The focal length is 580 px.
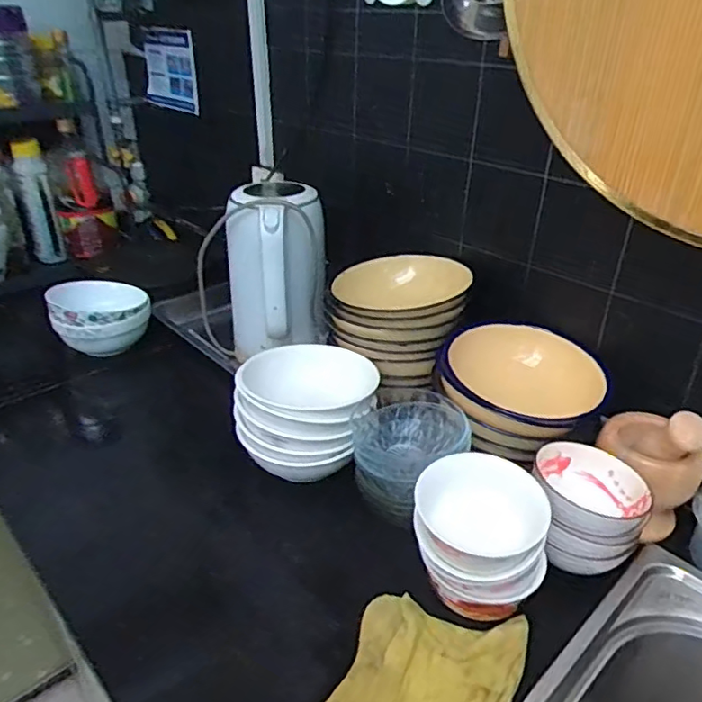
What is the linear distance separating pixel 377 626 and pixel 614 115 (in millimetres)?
484

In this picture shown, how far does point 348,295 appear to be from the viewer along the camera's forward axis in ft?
2.651

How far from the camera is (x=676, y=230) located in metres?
0.478

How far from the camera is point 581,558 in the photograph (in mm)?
555

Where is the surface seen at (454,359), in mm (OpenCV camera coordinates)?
(123, 10, 689)

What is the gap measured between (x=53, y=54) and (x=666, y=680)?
4.476 ft

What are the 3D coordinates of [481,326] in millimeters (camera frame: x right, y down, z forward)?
(166, -31, 737)

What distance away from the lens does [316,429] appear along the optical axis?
638 mm

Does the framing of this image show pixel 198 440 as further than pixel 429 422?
Yes

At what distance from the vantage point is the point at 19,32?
1096mm

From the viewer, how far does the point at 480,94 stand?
72.3 cm

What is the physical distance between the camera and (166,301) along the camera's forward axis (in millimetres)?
1014

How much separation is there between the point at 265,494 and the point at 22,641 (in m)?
0.575

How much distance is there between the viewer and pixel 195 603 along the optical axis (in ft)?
4.482

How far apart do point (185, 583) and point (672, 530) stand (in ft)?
3.559

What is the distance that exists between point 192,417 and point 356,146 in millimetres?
682

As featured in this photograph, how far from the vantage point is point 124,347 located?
3.234 ft

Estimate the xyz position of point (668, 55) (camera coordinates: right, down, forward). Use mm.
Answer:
(235, -219, 432)

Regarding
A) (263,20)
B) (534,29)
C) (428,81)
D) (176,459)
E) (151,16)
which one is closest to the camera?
(534,29)

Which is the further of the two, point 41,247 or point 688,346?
point 41,247

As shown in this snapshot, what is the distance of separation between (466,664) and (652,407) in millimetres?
370

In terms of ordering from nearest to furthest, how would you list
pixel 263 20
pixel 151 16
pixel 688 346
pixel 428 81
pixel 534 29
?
pixel 534 29 → pixel 688 346 → pixel 428 81 → pixel 263 20 → pixel 151 16

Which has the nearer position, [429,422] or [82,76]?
[429,422]
